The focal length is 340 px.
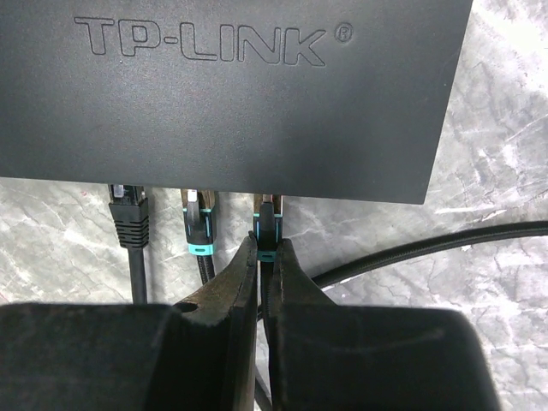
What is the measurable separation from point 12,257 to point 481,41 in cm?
23.1

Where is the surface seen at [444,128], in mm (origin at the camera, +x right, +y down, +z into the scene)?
(66, -30, 135)

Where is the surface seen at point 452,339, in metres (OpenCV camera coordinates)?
(0.017, 0.013, 0.032)

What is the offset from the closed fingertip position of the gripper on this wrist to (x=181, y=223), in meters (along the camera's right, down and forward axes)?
(-0.041, -0.009, 0.007)

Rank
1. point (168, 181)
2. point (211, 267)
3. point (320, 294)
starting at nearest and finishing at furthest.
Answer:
point (320, 294) → point (168, 181) → point (211, 267)

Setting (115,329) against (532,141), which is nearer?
(115,329)

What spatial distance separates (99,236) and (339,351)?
0.523 feet

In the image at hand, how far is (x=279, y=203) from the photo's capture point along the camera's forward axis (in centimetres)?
14.0

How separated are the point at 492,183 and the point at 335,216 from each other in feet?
0.22

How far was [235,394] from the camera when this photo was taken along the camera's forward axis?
7.3 centimetres

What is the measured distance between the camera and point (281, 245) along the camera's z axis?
0.425ft

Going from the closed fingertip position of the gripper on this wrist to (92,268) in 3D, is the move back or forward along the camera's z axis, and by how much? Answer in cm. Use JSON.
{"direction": "forward", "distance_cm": 1.9}

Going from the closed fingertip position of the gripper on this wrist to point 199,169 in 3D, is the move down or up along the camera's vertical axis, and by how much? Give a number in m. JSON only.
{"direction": "up", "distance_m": 0.031}

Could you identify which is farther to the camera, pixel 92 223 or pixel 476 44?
pixel 92 223

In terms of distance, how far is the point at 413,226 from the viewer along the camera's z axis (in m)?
0.15

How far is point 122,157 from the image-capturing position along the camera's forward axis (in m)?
0.12

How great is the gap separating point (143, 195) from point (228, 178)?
1.83 inches

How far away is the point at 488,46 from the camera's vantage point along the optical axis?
0.404 feet

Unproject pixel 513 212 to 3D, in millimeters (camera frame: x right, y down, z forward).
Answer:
(103, 4, 147)

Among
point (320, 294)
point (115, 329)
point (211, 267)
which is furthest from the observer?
point (211, 267)

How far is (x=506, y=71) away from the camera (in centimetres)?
12.6

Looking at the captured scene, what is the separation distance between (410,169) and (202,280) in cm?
10.2

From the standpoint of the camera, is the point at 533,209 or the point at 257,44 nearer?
the point at 257,44

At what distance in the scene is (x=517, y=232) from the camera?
0.15 m

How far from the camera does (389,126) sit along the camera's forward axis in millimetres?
113

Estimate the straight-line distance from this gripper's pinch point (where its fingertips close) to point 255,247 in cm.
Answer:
2.1

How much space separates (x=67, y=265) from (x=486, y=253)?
204 mm
